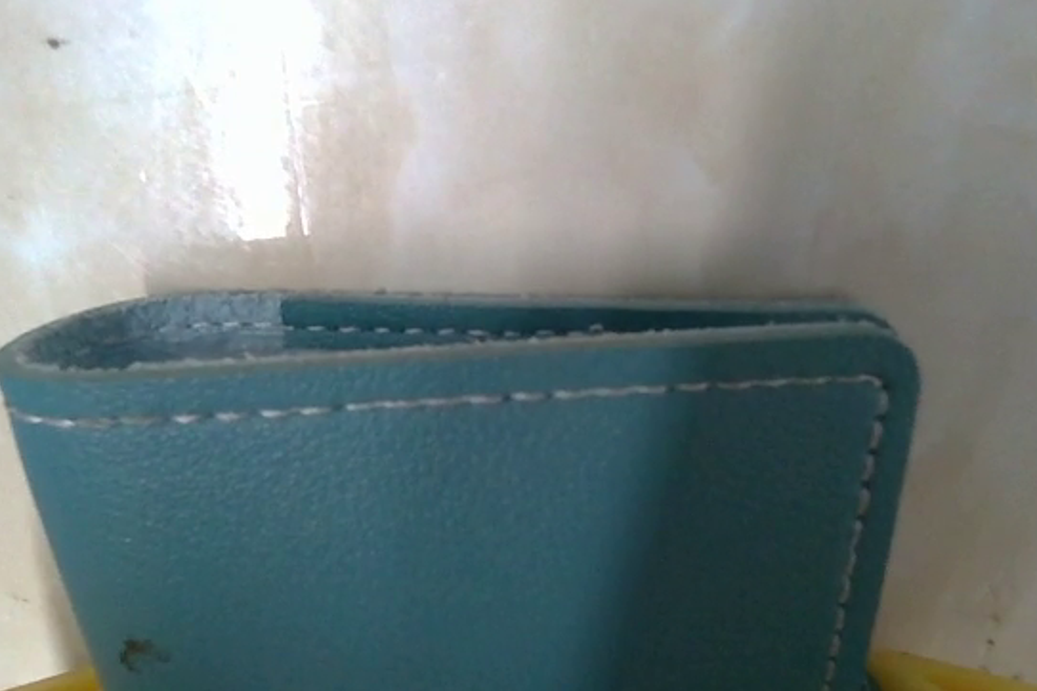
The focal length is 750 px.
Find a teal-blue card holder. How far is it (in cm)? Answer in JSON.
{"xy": [461, 567], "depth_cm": 5.8}
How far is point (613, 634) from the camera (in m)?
0.061
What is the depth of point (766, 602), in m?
0.061
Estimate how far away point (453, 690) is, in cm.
6.2
